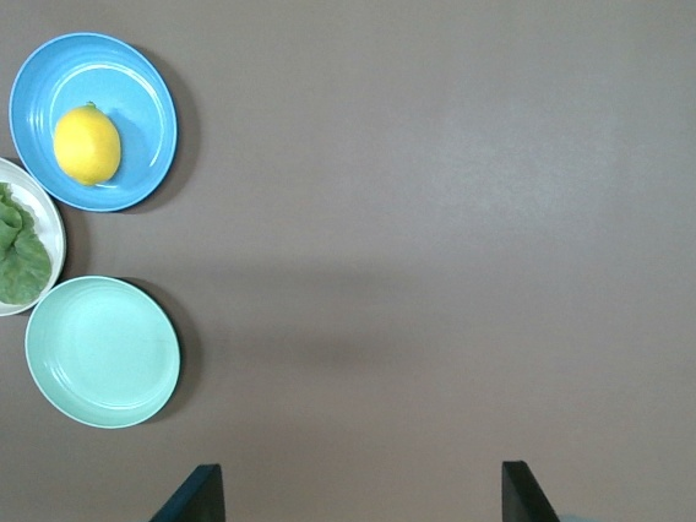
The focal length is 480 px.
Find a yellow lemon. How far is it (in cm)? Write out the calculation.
Location: (87, 146)
Edges: (63, 171), (111, 122)
Size in pixels = sqrt((111 - 63)^2 + (171 - 122)^2) = 69 px
Physical size: about 7.6 cm
Distance from the camera = focal length * physical size / size in pixels = 480 * 7.6 / 69 = 52.9 cm
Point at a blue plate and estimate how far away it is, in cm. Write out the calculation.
Location: (139, 117)
Edges: (29, 56), (159, 186)
Size in pixels = sqrt((159 - 29)^2 + (186 - 56)^2) = 184 px
Physical size: about 19.8 cm
Distance from the camera = focal length * physical size / size in pixels = 480 * 19.8 / 184 = 51.7 cm
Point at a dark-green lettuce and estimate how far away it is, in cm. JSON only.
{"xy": [18, 259], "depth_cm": 57.9}
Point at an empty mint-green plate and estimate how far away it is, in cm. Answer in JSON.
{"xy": [102, 353], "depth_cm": 61.2}
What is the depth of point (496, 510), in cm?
62.6
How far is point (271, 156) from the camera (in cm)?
56.4
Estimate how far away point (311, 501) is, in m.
0.639
